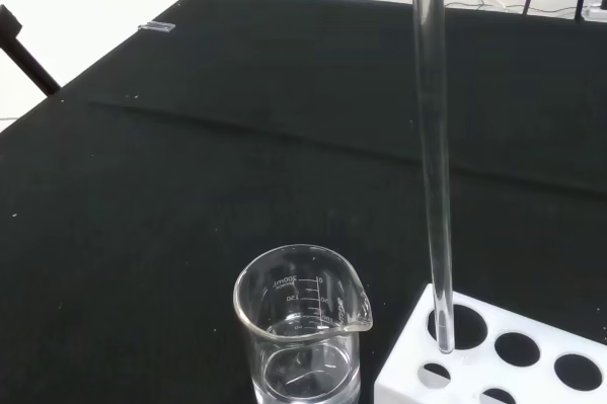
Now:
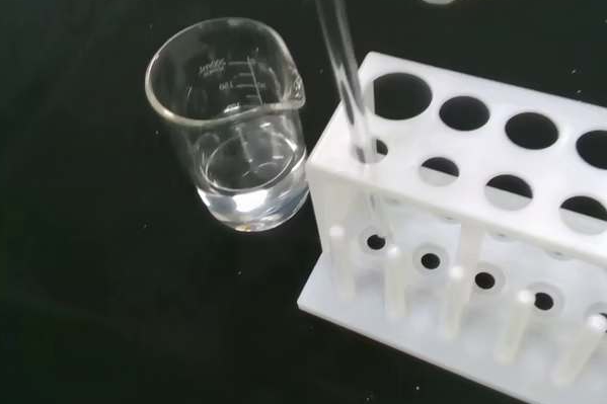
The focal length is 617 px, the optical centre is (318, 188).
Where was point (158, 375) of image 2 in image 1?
out of view
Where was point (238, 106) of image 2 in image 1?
[299, 316]
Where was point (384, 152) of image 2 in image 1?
[447, 378]
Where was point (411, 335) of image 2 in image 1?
out of view
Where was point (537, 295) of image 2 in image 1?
out of view
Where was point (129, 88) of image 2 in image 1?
[190, 286]
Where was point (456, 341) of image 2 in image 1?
out of view
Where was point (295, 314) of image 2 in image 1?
out of view
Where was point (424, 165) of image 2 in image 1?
[483, 394]
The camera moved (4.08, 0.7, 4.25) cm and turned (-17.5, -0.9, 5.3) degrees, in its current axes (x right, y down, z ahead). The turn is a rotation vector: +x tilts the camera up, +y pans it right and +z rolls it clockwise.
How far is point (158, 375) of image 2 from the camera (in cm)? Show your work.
In image 1: out of view, so can't triangulate
Depth by eye ≈ 31.2 cm
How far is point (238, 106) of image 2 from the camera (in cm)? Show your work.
In image 1: (299, 316)
Lens distortion: small
Without the rotation = (299, 316) rotated by (17.5, 0.9, -5.3) degrees = (312, 127)
Disparity in x = 312 - 238 = 74 px
Pixels from centre = 312 - 318 = -6 px
Depth = (focal length * move right - pixels from centre * move ahead) / disparity = (617 * 4.08 - (-6) * 4.25) / 74 = (2517.36 - (-25.5)) / 74 = 2542.86 / 74 = 34.4 cm
